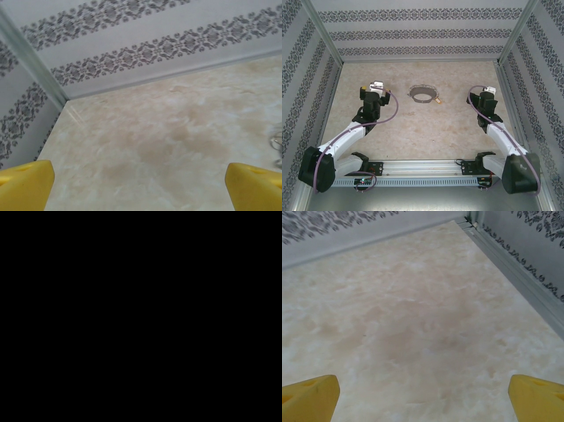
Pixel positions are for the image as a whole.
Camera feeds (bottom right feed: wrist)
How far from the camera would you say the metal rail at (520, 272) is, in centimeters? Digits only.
37.9
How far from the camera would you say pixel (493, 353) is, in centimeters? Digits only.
24.6
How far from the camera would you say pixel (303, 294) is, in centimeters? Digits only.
36.0
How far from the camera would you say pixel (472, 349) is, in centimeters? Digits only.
25.3
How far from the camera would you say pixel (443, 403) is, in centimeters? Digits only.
21.6
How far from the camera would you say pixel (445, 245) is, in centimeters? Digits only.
40.2
